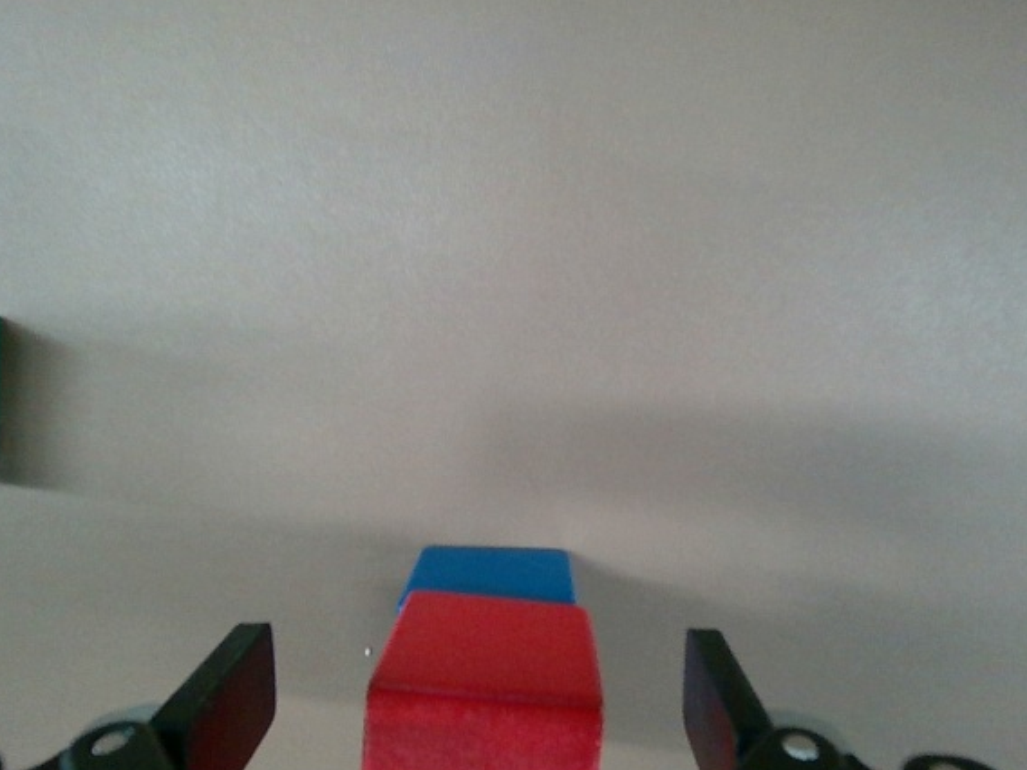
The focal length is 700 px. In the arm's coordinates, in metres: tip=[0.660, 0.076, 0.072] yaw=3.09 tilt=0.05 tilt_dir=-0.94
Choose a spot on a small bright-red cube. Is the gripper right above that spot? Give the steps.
Small bright-red cube: pixel (485, 713)
Going straight down, the gripper lands at: (486, 646)
Gap right in the picture ~ 0.001 m
Gap up in the picture ~ -0.007 m
Picture right, in the arm's axes = (cos(yaw), sin(yaw)) = (cos(3.09), sin(3.09)) = (-0.999, 0.052)
Picture up, in the arm's axes = (-sin(yaw), cos(yaw)) = (-0.052, -0.999)
Move = gap right * picture right + gap up * picture up = 0.001 * (-0.999, 0.052) + (-0.007) * (-0.052, -0.999) = (-0.001, 0.007) m
New position = tip + move = (0.660, 0.076) + (-0.001, 0.007) = (0.659, 0.083) m
Distance to move = sqrt((-0.001)**2 + 0.007**2) = 0.007 m
Lined up (within 0.02 m)? 0.007 < 0.02, so yes
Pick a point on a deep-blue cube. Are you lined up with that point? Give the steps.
Deep-blue cube: pixel (489, 575)
Going straight down, the gripper lands at: (486, 646)
Gap right in the picture ~ -0.004 m
Gap up in the picture ~ -0.001 m
Picture right, in the arm's axes = (cos(yaw), sin(yaw)) = (cos(3.09), sin(3.09)) = (-0.999, 0.052)
Picture up, in the arm's axes = (-sin(yaw), cos(yaw)) = (-0.052, -0.999)
Move = gap right * picture right + gap up * picture up = -0.004 * (-0.999, 0.052) + (-0.001) * (-0.052, -0.999) = (0.004, 0.001) m
New position = tip + move = (0.660, 0.076) + (0.004, 0.001) = (0.664, 0.077) m
Distance to move = sqrt(0.004**2 + 0.001**2) = 0.004 m
Lined up (within 0.02 m)? 0.004 < 0.02, so yes
